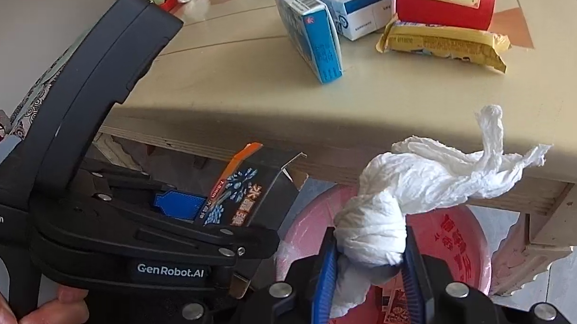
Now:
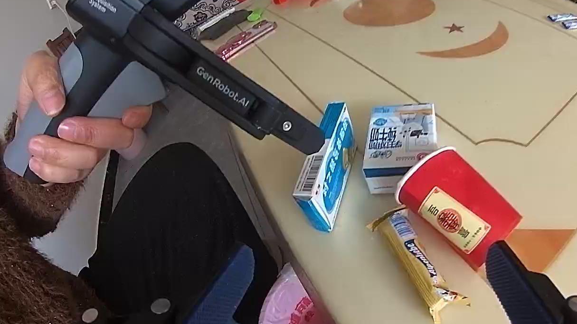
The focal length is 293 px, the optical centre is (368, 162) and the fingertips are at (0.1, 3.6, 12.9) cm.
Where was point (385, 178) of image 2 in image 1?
[364, 9]
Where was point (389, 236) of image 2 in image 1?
[407, 32]
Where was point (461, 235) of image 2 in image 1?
out of view
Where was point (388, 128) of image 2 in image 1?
out of view
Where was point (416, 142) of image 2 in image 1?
out of view
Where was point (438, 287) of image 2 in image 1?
[483, 31]
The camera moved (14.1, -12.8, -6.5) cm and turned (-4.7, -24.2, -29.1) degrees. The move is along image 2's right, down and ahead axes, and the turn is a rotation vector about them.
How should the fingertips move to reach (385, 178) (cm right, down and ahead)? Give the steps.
In image 1: (364, 9)
Lens distortion: noticeable, but triangulation still works here
Without the rotation = (364, 9) rotated by (4.7, 24.2, 29.1) degrees = (596, 7)
Parallax in x = 596 - 385 = 211 px
Pixels from centre = 596 - 368 = 228 px
Depth = (focal length · move right - pixels from centre · move ahead) / parallax = (293 · 14.1 - 228 · (-6.5)) / 211 = (4131.3 - (-1482)) / 211 = 5613.3 / 211 = 26.6 cm
Right of the camera = (x - centre x) · depth / focal length = (385 - 368) · 26.6 / 293 = 1.5 cm
Down from the camera = (y - centre y) · depth / focal length = (178 - 162) · 26.6 / 293 = 1.5 cm
Offset = (right, down, depth) - fingertips = (1.5, 1.5, 26.6) - (0.1, 3.6, 12.9) = (1.4, -2.1, 13.7) cm
Between the fingers? no
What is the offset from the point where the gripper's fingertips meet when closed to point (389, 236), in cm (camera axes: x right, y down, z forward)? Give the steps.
In image 1: (407, 32)
Lens distortion: small
Without the rotation = (407, 32) rotated by (4.7, 24.2, 29.1) degrees = (637, 51)
Parallax in x = 637 - 389 = 248 px
Pixels from centre = 637 - 368 = 269 px
Depth = (focal length · move right - pixels from centre · move ahead) / parallax = (293 · 14.1 - 269 · (-6.5)) / 248 = (4131.3 - (-1748.5)) / 248 = 5879.8 / 248 = 23.7 cm
Right of the camera ≈ 1.7 cm
Down from the camera ≈ 6.2 cm
Offset = (right, down, depth) - fingertips = (1.7, 6.2, 23.7) - (0.1, 3.6, 12.9) = (1.6, 2.6, 10.8) cm
Between the fingers? no
